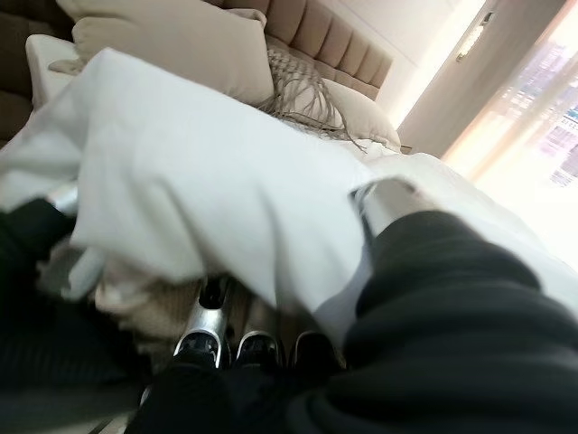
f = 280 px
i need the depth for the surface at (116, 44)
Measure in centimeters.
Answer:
The surface at (116, 44) has a depth from the camera of 66.0 centimeters.
